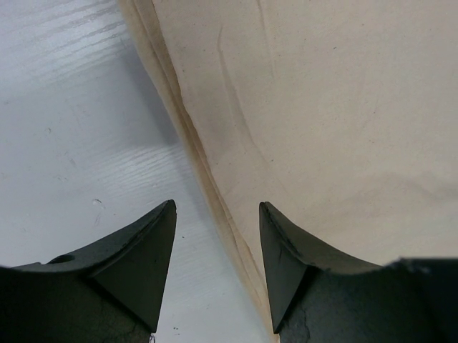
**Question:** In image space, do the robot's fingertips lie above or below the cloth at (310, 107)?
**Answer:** below

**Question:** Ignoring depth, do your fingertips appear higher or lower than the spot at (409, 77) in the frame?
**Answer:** lower

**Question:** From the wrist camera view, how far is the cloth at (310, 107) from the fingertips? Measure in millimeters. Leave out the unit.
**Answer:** 96

